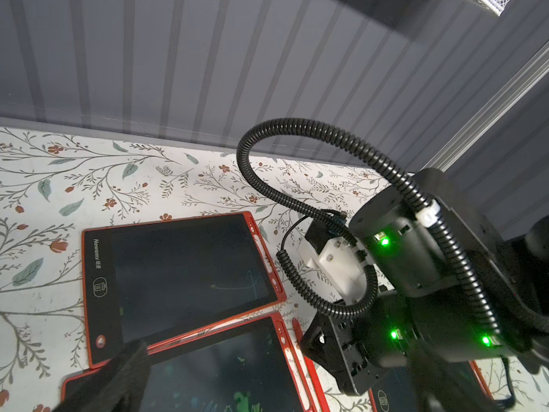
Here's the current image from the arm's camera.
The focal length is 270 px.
From this vantage point, how far off is the red stylus, in centimeters? Return JSON. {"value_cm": 34.3}
Can you estimate how wide the tablet located at 180,275 actually is, in centimeters? Return JSON. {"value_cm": 14.1}
Give the depth of the tablet located at 180,275 relative to the camera. Measure in centimeters. Return JSON. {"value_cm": 32.3}
